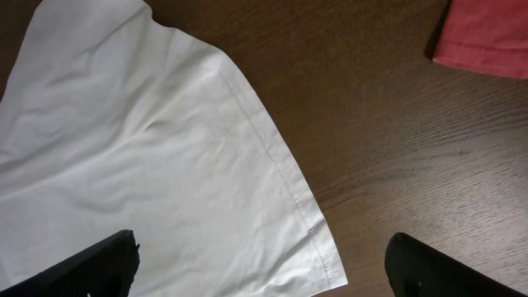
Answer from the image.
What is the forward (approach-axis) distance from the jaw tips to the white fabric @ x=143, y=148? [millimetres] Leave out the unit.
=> 188
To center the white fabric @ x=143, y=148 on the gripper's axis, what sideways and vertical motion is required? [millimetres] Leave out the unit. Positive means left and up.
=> (128, -49)
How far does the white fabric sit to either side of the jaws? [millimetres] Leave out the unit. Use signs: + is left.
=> 128
